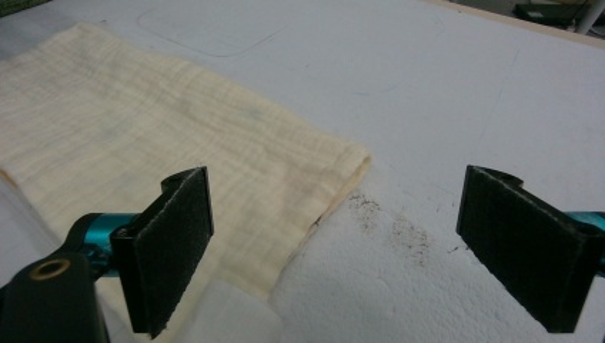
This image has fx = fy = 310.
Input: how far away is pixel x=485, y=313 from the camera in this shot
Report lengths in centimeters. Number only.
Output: 13.9
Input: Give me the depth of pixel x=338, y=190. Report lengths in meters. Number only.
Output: 0.180
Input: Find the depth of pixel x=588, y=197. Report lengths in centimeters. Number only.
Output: 18.1
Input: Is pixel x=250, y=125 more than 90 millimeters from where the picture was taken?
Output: Yep.
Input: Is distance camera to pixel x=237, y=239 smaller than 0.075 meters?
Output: Nope.
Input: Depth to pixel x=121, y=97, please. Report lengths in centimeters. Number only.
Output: 23.7
